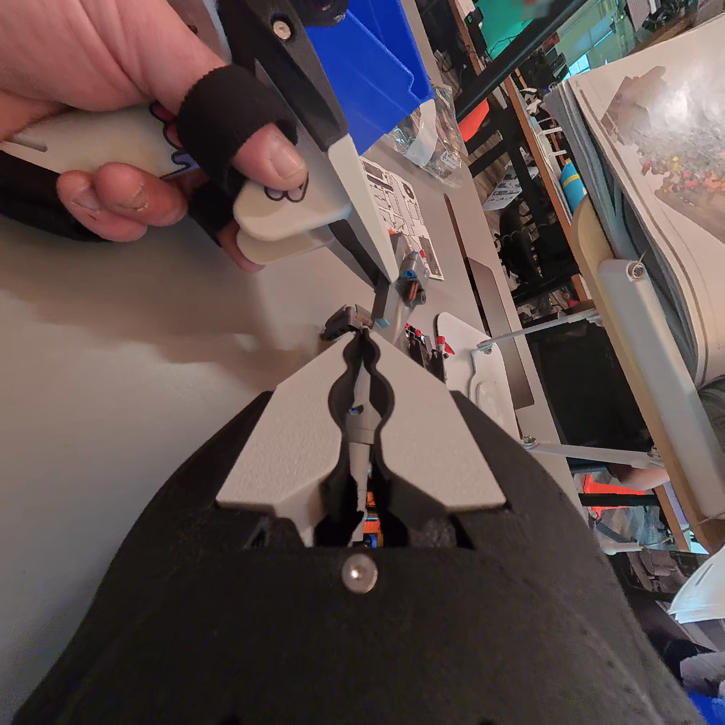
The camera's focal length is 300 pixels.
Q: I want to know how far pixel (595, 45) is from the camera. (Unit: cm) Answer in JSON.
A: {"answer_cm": 392.7}
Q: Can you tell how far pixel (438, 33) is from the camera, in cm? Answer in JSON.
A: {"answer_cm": 193.7}
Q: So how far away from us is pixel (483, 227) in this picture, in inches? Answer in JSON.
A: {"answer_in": 24.1}
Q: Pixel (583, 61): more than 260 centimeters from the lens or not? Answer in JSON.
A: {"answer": true}
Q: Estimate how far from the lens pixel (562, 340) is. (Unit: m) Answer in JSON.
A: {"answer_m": 1.013}
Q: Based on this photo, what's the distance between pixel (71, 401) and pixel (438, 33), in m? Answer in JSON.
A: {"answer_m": 2.846}
